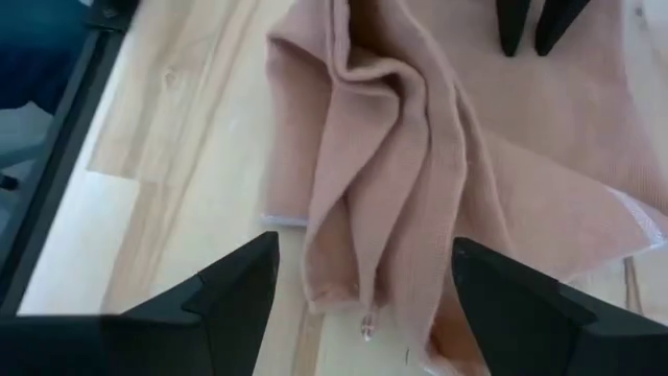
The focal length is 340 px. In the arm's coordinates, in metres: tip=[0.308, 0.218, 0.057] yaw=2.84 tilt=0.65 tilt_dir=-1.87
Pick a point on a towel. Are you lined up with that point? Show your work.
Towel: at (557, 186)
Spot straight below the gripper: (357, 260)
Offset right in the image ≈ 0.105 m
Offset up in the image ≈ 0.038 m
Image right, in the arm's axes = (cos(yaw), sin(yaw)) = (cos(2.84), sin(2.84)) = (-0.955, 0.297)
Image up, in the arm's axes = (-sin(yaw), cos(yaw)) = (-0.297, -0.955)
Move = offset right × image right + offset up × image up = 0.105 × (-0.955, 0.297) + 0.038 × (-0.297, -0.955) = (-0.112, -0.005) m
Goal = tip + move = (0.308, 0.218) + (-0.112, -0.005) = (0.196, 0.213) m
Distance to move = √((-0.112)² + (-0.005)²) = 0.112 m
Lined up (within 0.02 m)? 0.112 ≥ 0.02, so no
